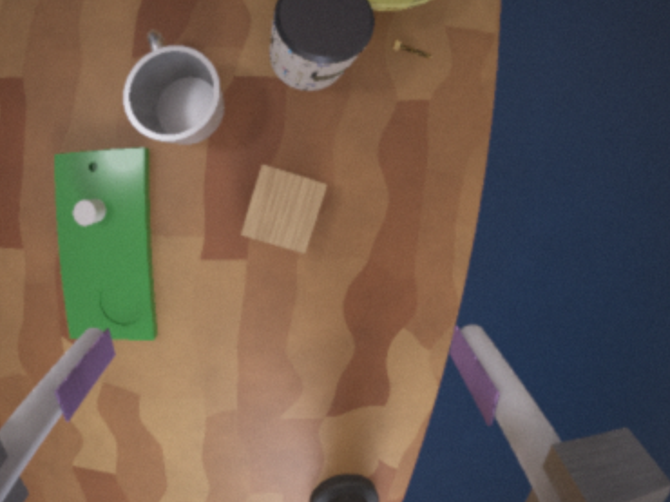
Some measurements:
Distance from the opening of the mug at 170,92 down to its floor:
3 inches
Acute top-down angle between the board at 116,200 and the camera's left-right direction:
88°
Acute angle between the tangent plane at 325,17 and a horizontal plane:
0°
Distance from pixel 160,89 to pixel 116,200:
4 inches
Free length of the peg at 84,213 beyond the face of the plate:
1 inch
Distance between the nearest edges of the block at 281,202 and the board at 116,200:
4 inches
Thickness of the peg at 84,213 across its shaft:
1 inch
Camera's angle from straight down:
15°
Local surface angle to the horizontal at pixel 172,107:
0°
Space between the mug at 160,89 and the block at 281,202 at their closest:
2 inches
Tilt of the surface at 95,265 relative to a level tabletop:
0°
